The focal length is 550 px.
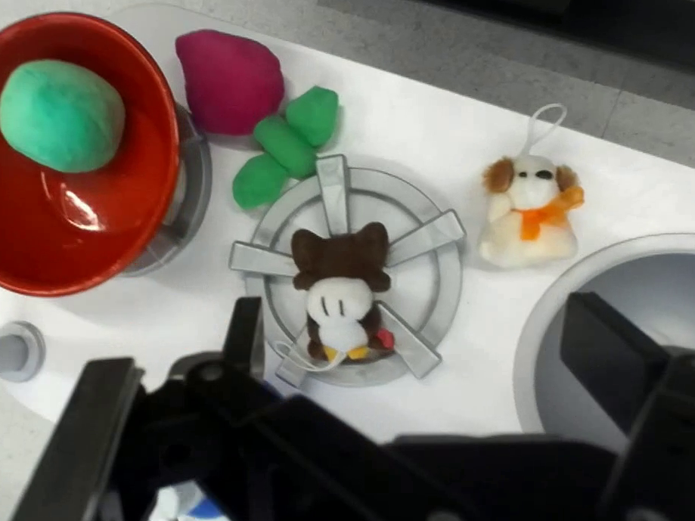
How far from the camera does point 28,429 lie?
98.8 cm

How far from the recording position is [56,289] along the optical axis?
31.2cm

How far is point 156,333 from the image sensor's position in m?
0.399

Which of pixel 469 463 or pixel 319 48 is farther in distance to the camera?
pixel 319 48

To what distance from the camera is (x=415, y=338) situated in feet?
1.096

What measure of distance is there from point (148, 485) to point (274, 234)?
10.36 inches

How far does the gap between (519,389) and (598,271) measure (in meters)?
0.084

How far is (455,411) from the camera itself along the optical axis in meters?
0.354

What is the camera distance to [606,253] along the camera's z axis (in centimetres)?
33.6

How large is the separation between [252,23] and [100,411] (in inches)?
35.06

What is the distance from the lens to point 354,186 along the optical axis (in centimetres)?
35.9

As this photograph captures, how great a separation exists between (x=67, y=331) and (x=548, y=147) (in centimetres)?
36.5

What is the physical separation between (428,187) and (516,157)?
0.055 meters

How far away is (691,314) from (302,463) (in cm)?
33.9

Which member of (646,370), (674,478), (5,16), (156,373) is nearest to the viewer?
(674,478)

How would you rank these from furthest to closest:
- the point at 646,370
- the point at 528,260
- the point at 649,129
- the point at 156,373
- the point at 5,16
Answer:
the point at 5,16 → the point at 649,129 → the point at 156,373 → the point at 528,260 → the point at 646,370

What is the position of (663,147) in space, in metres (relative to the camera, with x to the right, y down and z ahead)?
(0.423, -0.153, 0.770)

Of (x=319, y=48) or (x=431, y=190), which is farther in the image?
(x=319, y=48)

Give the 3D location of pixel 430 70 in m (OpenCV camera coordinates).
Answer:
(0.122, -0.281, 0.828)

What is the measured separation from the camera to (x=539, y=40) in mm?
800

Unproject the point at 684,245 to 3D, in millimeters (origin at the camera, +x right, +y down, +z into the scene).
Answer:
(195, -9, 334)

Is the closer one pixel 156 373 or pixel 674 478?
pixel 674 478

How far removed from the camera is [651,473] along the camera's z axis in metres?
0.080
